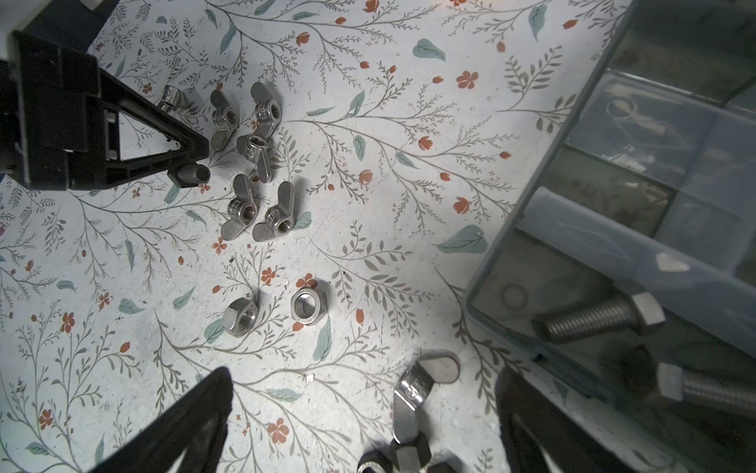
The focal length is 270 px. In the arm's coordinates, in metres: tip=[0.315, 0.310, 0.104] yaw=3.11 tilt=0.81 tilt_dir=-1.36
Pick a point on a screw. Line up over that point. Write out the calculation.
Screw: pixel (631, 309)
Where the gripper would land: (395, 352)
Offset right in the picture: about 0.126 m
Offset up in the picture: about 0.024 m
Picture right, in the arm's axes = (cos(yaw), sin(yaw)) = (cos(3.11), sin(3.11)) = (-1.000, 0.032)
Picture up, in the arm's axes = (-sin(yaw), cos(yaw)) = (-0.032, -1.000)
Move = offset right * picture right + offset up * picture up = 0.126 * (-1.000, 0.032) + 0.024 * (-0.032, -1.000) = (-0.127, -0.020) m
Target = tip + move = (0.315, 0.310) + (-0.127, -0.020) = (0.188, 0.290) m
Distance to move = sqrt((-0.127)^2 + (-0.020)^2) = 0.129 m
Lined up to begin with (within 0.02 m)? 0.129 >= 0.02, so no
